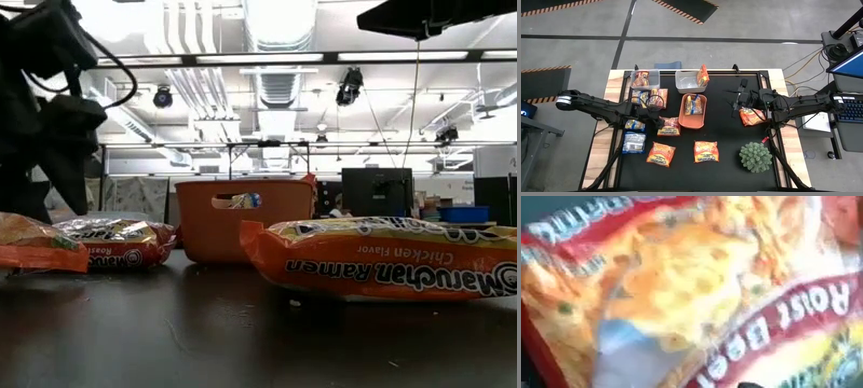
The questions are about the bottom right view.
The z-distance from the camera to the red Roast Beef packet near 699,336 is 11 cm.
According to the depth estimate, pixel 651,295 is 10 cm from the camera.
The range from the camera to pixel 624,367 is 10 cm.
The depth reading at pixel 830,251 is 14 cm.
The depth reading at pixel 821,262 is 14 cm.
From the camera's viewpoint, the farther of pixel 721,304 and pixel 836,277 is pixel 836,277.
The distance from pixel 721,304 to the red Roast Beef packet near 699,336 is 1 cm.
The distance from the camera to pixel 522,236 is 10 cm.
